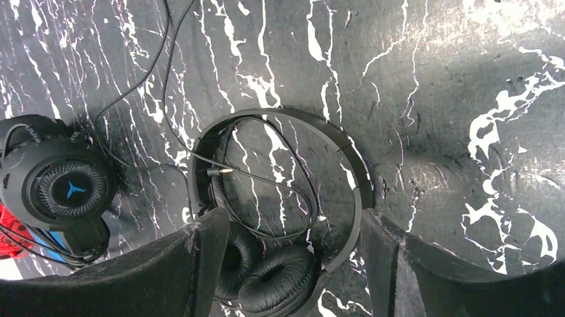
Question: If the gripper was sweeping rightward in the camera view to line up with the blue logo and stopped now, which describes its error, overshot or stopped short? Answer in JSON.
Answer: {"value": "overshot"}

Question: Going to the blue logo and then back again, does the gripper move rightward first, in the camera's view? Answer in JSON.
Answer: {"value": "no"}

Question: With the camera held level facing south, which way from centre lies the headphones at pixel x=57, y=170, east or west? Answer in JSON.
Answer: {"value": "east"}

